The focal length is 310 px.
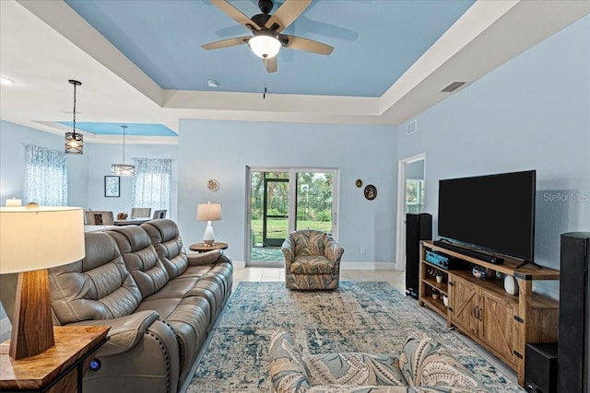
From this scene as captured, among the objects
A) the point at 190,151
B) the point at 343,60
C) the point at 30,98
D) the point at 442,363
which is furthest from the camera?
the point at 190,151

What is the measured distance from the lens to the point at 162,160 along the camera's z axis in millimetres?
8320

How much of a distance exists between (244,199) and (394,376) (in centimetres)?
468

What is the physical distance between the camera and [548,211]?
2611 millimetres

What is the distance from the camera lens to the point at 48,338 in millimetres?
1448

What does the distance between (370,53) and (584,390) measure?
346 cm

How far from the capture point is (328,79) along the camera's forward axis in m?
4.43

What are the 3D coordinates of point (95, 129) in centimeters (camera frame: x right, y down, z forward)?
(-481, -162, 739)

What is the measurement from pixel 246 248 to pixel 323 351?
3.37m

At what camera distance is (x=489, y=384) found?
2.35 metres

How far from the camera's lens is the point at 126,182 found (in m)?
8.36

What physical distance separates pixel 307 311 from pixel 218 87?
3.56 metres

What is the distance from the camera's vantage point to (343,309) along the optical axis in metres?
3.82

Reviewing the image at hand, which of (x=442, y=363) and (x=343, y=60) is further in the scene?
(x=343, y=60)

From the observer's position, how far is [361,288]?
4711mm

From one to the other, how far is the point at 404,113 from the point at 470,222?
98.2 inches

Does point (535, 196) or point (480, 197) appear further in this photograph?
point (480, 197)

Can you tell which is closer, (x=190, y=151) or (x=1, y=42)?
(x=1, y=42)

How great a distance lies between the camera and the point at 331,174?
603 cm

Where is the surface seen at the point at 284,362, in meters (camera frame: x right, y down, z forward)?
(-0.04, 0.63, 1.17)

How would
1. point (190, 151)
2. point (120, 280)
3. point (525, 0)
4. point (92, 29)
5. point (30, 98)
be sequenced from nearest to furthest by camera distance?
point (525, 0) < point (120, 280) < point (92, 29) < point (30, 98) < point (190, 151)

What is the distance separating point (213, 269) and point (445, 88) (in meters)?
3.73

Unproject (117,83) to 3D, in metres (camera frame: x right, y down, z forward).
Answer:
(-2.25, -1.44, 3.89)
